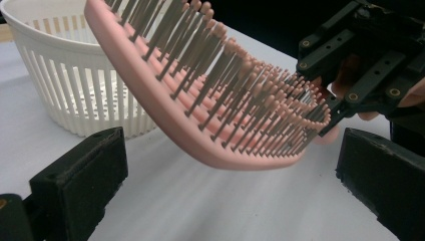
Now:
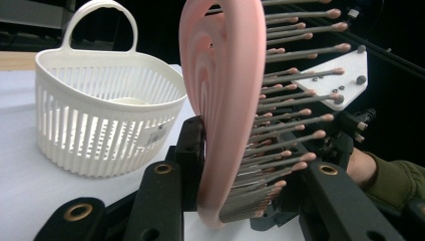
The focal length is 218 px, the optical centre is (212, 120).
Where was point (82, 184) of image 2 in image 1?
hidden
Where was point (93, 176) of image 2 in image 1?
hidden
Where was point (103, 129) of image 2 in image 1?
[114, 85]
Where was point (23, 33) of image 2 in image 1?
hidden
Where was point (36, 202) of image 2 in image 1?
hidden
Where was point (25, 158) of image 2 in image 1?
[46, 132]
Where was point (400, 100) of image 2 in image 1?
out of view
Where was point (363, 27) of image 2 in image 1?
out of view
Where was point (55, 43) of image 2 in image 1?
hidden
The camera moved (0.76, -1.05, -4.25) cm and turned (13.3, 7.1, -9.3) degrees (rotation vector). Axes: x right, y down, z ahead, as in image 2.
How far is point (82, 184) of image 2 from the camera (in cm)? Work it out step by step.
In image 1: hidden, so can't triangulate
Depth by eye ≈ 22.1 cm
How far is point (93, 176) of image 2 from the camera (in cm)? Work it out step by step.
In image 1: hidden, so can't triangulate
Depth by eye ≈ 22.9 cm
